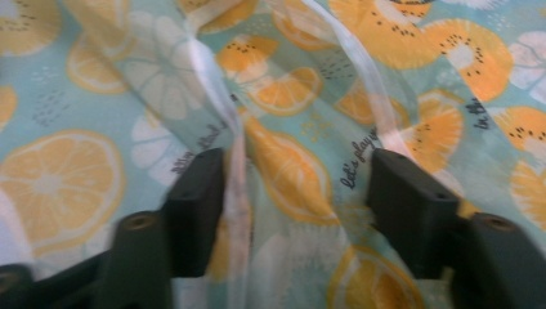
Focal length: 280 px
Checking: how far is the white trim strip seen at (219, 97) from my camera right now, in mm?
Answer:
106 mm
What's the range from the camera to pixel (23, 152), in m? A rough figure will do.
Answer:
0.10 m
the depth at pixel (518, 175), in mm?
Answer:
92 mm
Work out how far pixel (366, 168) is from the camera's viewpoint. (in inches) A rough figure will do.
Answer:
4 in
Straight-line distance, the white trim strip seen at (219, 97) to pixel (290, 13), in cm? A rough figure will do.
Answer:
5 cm
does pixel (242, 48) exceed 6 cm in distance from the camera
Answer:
yes
